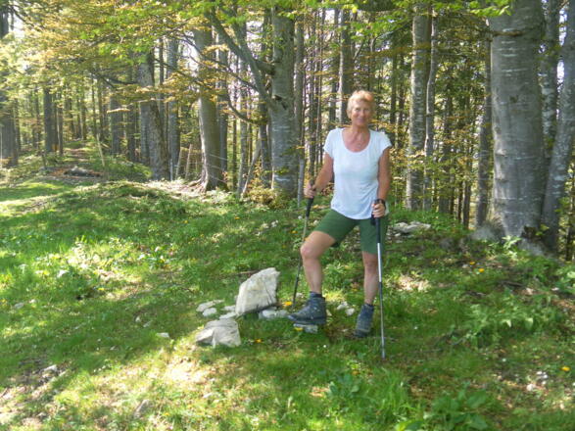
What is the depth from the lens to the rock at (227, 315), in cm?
433.0
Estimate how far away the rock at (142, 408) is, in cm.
292.0
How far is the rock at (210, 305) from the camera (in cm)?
435.0
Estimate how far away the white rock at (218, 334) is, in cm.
385.0
